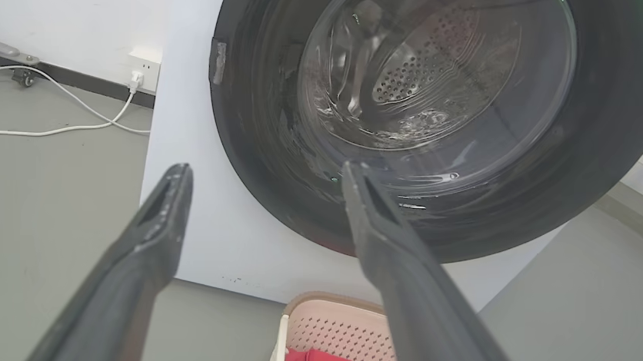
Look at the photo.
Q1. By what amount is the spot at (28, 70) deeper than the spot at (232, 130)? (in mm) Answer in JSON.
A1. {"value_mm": 537}

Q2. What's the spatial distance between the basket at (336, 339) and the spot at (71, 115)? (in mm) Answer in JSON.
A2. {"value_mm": 893}

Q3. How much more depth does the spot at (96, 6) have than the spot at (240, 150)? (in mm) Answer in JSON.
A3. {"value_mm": 448}

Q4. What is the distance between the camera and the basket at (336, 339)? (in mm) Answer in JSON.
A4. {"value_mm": 650}

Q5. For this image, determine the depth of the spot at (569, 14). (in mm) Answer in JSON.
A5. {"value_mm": 394}

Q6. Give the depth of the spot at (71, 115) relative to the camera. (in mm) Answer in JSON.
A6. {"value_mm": 957}

